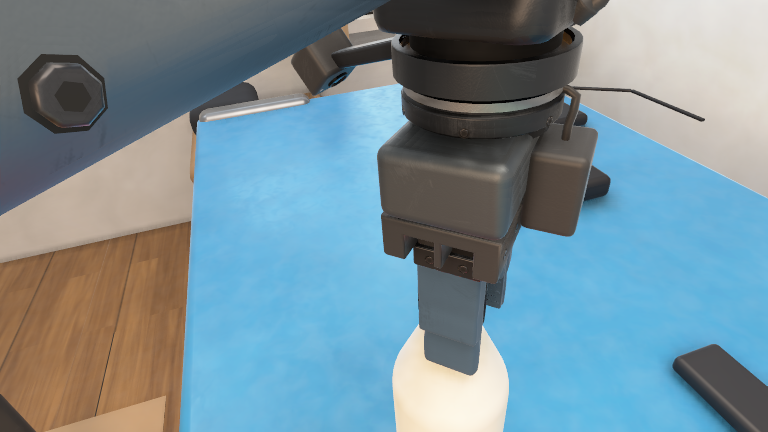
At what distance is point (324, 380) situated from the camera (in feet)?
1.99

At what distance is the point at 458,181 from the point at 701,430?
56.5 cm

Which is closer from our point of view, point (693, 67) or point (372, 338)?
point (372, 338)

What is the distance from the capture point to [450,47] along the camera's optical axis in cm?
14.8

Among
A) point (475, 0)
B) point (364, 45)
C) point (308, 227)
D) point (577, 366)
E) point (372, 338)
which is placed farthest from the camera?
point (308, 227)

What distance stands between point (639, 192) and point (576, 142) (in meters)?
0.88

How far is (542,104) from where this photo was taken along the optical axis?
0.16 m

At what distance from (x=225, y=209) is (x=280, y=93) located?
3.971ft

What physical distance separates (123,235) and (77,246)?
20.4 cm

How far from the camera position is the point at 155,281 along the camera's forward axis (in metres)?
1.89

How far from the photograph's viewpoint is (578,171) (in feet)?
0.54

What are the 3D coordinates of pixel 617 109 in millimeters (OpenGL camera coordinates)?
(1034, 472, -1983)

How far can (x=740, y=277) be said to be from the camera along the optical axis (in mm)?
710

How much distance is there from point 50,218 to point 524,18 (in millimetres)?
2450

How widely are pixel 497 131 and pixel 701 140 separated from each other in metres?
1.87

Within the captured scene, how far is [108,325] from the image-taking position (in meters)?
1.70

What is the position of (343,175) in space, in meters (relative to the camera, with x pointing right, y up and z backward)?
(-0.096, 0.096, -1.062)

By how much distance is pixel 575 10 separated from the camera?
14.2cm

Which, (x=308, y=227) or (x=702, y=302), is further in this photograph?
(x=308, y=227)

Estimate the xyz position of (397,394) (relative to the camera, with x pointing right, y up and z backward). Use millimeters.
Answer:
(9, -113, -283)

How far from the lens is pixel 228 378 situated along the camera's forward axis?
618 millimetres

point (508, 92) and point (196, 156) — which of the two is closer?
point (508, 92)

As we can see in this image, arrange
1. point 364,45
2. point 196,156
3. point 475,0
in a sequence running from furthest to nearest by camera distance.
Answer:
1. point 196,156
2. point 364,45
3. point 475,0
